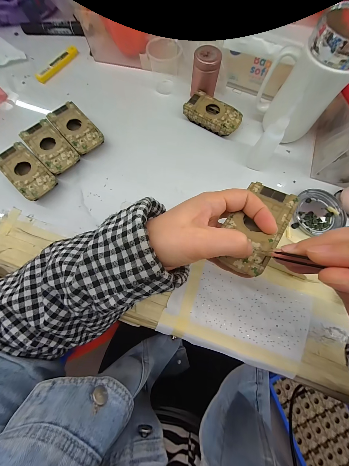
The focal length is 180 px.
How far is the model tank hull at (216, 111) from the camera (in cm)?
31.3
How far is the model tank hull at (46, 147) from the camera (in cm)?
28.5
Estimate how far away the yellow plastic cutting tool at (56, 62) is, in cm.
34.9
